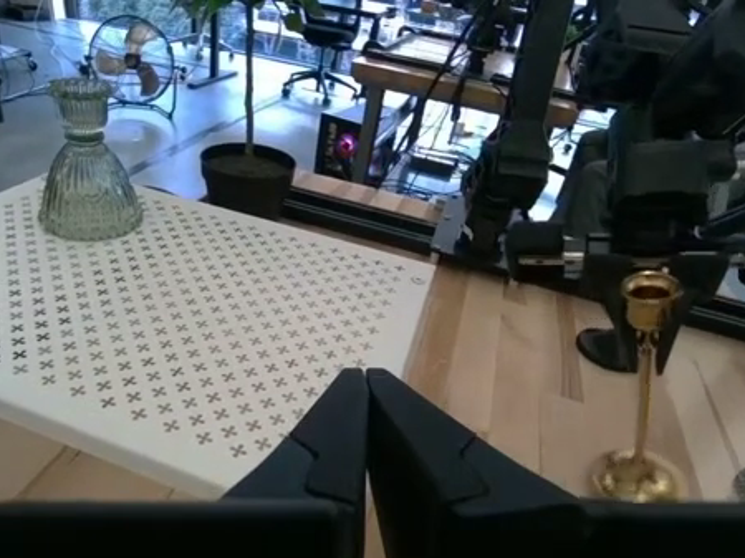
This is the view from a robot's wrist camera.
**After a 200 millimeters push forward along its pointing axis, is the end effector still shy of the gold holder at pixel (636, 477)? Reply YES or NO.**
YES

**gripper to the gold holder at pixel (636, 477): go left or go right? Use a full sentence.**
In the photo, the gold holder at pixel (636, 477) is found to the right of the gripper.

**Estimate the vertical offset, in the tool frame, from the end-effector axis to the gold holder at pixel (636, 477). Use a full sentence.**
The up/down offset of the gold holder at pixel (636, 477) from the tool axis, in the tool frame, is 237 millimeters down.

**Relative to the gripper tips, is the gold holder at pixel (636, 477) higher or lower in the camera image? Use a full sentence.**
The gold holder at pixel (636, 477) is lower in the camera image.

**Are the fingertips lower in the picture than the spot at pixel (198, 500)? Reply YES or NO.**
NO.

